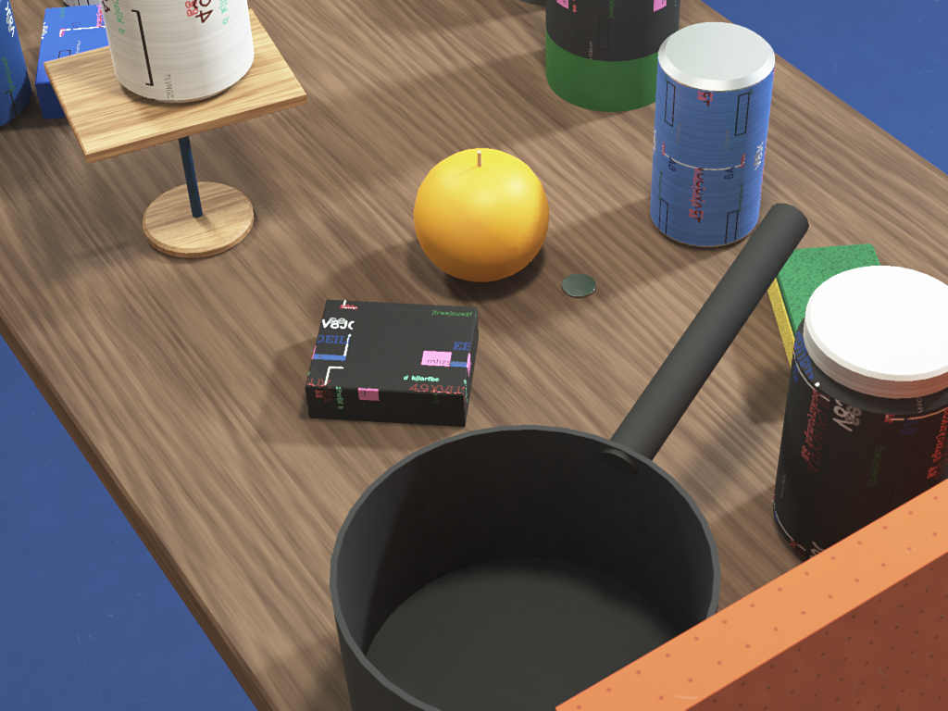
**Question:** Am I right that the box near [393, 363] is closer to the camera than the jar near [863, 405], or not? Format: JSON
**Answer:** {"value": false}

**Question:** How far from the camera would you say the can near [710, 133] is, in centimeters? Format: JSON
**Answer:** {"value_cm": 99}

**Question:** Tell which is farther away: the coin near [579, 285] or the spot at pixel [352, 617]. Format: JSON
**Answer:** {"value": "coin near [579, 285]"}

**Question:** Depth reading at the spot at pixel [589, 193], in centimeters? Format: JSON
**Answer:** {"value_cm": 109}

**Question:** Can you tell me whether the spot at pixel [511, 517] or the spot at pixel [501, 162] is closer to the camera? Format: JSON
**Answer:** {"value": "spot at pixel [511, 517]"}

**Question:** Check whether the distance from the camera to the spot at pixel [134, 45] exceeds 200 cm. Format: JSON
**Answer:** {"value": false}

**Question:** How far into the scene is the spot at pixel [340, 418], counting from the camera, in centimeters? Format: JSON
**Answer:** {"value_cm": 96}

